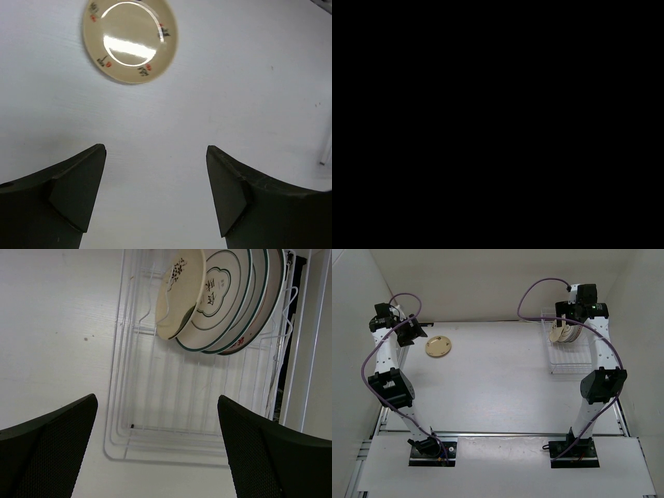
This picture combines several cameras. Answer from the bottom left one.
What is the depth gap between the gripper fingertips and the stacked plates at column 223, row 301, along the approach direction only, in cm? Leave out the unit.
18.5
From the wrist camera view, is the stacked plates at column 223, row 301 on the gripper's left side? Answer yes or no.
no
